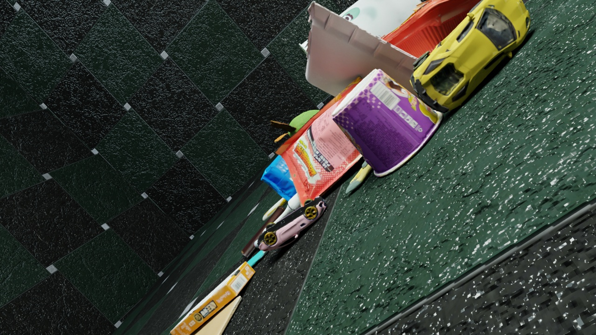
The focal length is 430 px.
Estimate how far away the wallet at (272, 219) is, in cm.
87.3
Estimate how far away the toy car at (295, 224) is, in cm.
64.4
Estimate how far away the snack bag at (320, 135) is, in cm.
68.7
